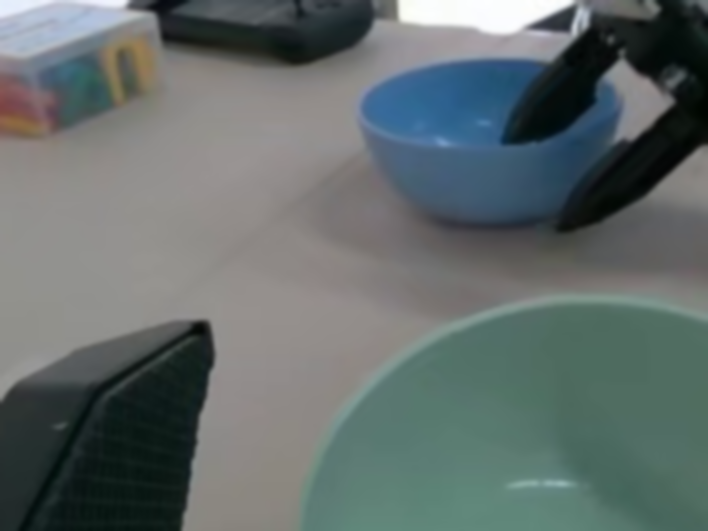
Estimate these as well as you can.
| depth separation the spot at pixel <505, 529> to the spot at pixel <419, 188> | 209 mm. |
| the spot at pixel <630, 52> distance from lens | 388 mm. |
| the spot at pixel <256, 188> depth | 548 mm. |
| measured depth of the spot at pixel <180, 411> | 94 mm. |
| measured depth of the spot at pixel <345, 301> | 427 mm. |
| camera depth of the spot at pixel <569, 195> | 437 mm. |
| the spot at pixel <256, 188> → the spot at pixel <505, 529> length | 327 mm. |
